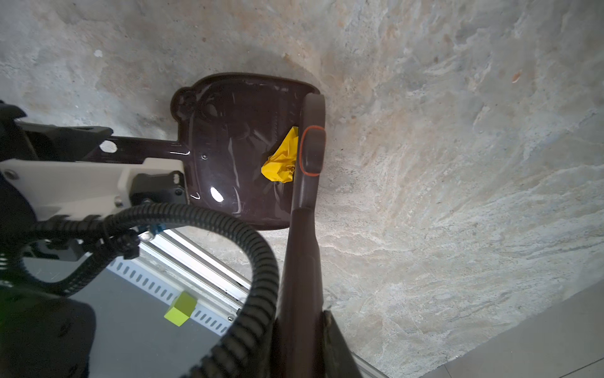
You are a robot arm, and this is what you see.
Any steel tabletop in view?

nope

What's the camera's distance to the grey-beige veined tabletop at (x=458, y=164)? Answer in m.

0.259 metres

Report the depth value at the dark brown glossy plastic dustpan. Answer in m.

0.214 metres

